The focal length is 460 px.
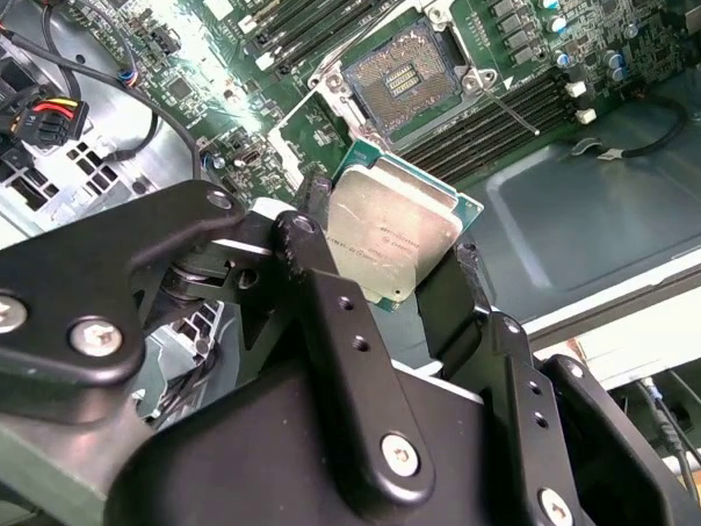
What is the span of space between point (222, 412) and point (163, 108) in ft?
0.927

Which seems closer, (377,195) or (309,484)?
(309,484)

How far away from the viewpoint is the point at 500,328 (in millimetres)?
118

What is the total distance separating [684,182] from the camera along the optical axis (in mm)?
226

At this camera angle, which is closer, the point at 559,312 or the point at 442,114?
the point at 559,312

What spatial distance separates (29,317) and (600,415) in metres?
0.108

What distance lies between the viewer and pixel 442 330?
13.7 centimetres

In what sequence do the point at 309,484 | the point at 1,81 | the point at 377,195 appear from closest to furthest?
the point at 309,484
the point at 377,195
the point at 1,81

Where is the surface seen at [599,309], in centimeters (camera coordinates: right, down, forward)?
(10.9, 2.0, 19.9)

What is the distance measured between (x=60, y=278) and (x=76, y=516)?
3.2 cm

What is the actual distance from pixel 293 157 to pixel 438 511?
0.905 feet

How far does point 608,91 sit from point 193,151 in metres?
0.270

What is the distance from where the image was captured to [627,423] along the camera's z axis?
0.101 m

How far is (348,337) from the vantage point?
0.080 m

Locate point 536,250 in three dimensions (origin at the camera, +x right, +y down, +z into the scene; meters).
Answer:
(0.103, -0.007, 0.252)

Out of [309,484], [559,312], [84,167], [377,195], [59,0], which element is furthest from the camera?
[84,167]

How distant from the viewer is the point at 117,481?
0.055m

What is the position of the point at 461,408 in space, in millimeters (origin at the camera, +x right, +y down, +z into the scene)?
(22, 28, 89)

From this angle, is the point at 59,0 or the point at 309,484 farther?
the point at 59,0

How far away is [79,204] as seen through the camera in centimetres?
28.8

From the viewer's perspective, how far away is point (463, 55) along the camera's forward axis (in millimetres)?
274

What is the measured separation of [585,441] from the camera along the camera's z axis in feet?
0.333
